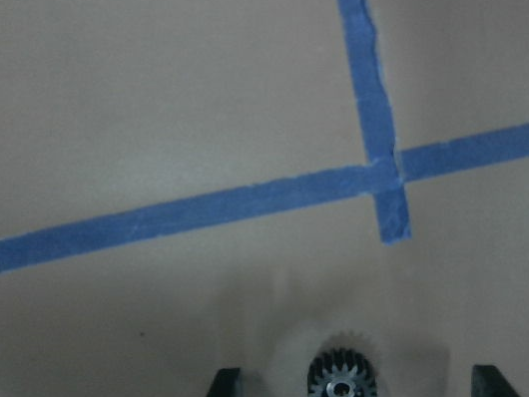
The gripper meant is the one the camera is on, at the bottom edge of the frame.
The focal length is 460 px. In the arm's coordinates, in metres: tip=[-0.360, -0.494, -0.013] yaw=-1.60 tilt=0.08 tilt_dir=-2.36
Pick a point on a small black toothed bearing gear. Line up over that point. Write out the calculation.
Small black toothed bearing gear: pixel (341, 383)
Spot straight below the gripper: (355, 384)
Gap right in the image ~ -0.006 m
Gap up in the image ~ 0.007 m
Image right, in the arm's axes = (cos(yaw), sin(yaw)) = (cos(-1.60), sin(-1.60)) = (-0.029, -1.000)
Image up, in the arm's axes = (-sin(yaw), cos(yaw)) = (1.000, -0.029)
Move = gap right * image right + gap up * image up = -0.006 * (-0.029, -1.000) + 0.007 * (1.000, -0.029) = (0.007, 0.006) m
New position = tip + move = (-0.360, -0.494) + (0.007, 0.006) = (-0.353, -0.488) m
Length of the move = sqrt(0.007**2 + 0.006**2) = 0.009 m
Lined up already (within 0.02 m)? 0.009 < 0.02, so yes
